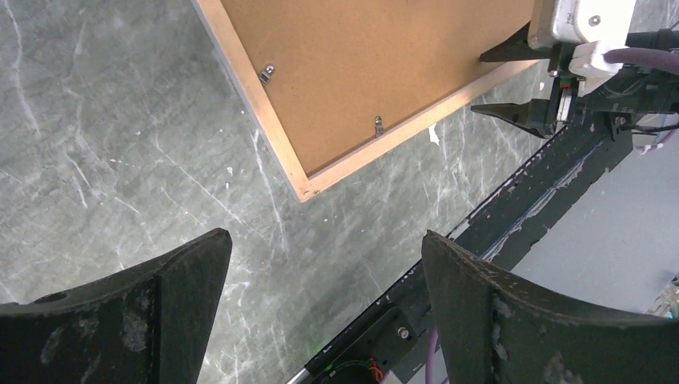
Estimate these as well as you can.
fingertips → the small metal clip seen at (x=265, y=75): 7 in
fingertip plane to the board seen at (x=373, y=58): 8 in
required lateral move for the board: right
